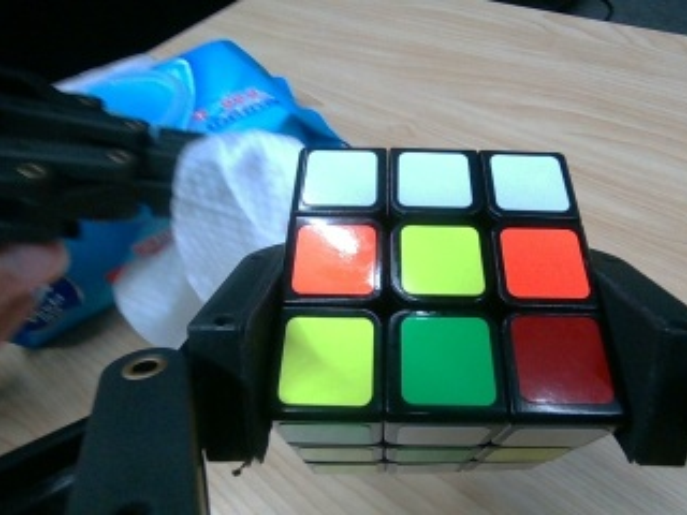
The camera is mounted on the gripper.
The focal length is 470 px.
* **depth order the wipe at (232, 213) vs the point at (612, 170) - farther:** The point at (612, 170).
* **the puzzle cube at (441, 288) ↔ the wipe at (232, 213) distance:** 8.8 cm.
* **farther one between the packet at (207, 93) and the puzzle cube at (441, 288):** The packet.
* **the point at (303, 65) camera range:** 40.2 cm.
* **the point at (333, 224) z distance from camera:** 7.9 cm.
